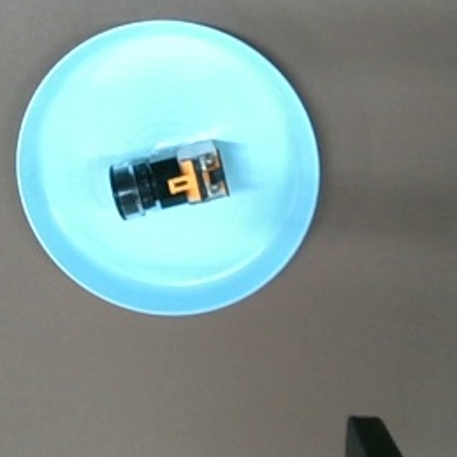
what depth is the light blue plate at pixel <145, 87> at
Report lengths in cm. The light blue plate at pixel <145, 87> sits about 41.2 cm away.
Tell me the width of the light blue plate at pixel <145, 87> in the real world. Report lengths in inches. I'd say 7.3 in.
